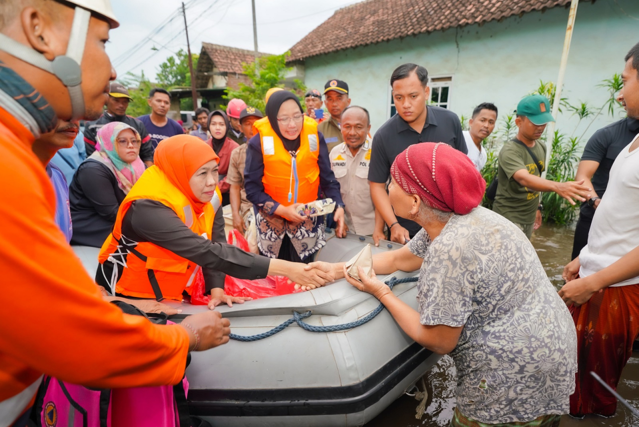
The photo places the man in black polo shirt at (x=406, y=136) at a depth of 2.00 meters.
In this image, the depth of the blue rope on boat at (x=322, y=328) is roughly 1.32 meters.
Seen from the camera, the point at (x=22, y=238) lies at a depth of 0.63 meters.
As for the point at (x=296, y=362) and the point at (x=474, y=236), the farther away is the point at (x=296, y=362).
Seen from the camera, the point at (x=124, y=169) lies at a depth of 2.12 meters.
